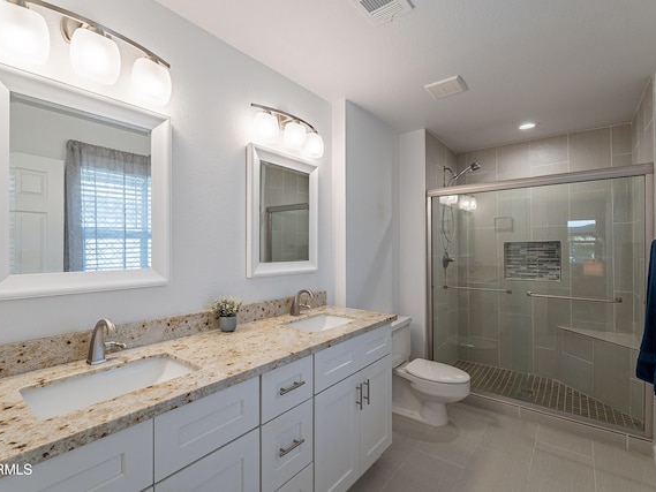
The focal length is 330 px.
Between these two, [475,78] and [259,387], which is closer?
[259,387]

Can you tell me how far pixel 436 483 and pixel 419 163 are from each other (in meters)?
2.40

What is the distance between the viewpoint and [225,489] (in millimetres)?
1034

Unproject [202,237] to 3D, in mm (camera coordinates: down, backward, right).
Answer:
(-39, -1578, -611)

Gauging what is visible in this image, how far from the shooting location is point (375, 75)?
80.4 inches

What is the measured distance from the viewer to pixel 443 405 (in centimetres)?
246

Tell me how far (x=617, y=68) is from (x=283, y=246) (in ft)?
7.38

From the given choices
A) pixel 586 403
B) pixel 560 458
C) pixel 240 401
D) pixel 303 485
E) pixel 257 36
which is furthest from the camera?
pixel 586 403

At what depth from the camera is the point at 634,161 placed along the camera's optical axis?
2705 mm

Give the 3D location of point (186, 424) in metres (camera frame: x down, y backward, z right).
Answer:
(0.51, -0.93, -0.41)

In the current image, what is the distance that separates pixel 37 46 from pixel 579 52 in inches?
97.3

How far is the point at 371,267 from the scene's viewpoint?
2.65 metres

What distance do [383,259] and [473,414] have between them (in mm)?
1384

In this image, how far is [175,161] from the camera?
1.47 metres

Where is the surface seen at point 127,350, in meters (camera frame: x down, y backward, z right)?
(0.41, -1.26, -0.79)

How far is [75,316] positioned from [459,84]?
2.40 m

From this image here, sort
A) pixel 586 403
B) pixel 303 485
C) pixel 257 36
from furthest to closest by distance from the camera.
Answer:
1. pixel 586 403
2. pixel 257 36
3. pixel 303 485

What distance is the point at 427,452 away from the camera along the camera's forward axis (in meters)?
2.10

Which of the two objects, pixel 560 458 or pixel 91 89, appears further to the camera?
pixel 560 458

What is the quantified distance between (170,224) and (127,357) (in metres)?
0.56

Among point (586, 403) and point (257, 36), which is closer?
point (257, 36)

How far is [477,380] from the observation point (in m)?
2.84

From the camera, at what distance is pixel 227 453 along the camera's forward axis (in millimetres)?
1043
